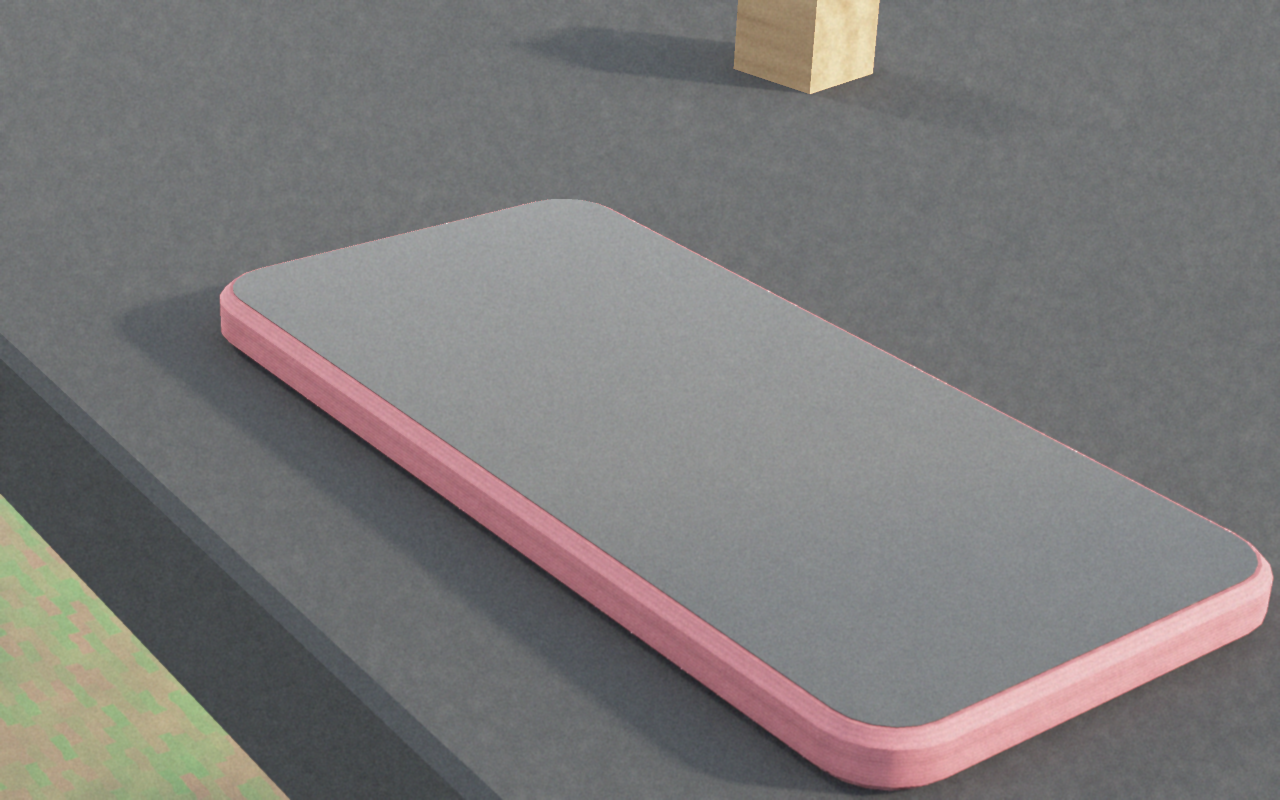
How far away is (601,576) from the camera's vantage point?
0.931 feet

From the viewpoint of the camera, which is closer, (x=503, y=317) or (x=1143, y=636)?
(x=1143, y=636)

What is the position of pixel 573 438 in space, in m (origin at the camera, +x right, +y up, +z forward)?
(-0.009, -0.005, 0.312)

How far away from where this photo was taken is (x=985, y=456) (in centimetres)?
31.3

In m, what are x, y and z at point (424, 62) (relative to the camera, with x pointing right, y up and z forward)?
(-0.045, 0.070, 0.478)

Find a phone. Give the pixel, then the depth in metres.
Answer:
(753,485), 0.302 metres

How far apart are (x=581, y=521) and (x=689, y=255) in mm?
89

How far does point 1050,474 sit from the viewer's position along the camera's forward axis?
12.16 inches

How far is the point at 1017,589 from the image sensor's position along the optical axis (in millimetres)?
282

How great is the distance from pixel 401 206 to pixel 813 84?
0.10 m

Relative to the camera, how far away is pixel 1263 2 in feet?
1.79

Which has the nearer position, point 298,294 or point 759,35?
point 298,294

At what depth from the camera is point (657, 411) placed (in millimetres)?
321

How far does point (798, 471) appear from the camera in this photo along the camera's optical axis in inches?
12.07

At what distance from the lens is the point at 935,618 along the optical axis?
0.28 m

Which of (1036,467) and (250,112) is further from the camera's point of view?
(250,112)

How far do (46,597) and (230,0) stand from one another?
116.0cm

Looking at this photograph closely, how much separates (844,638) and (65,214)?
18.6 cm
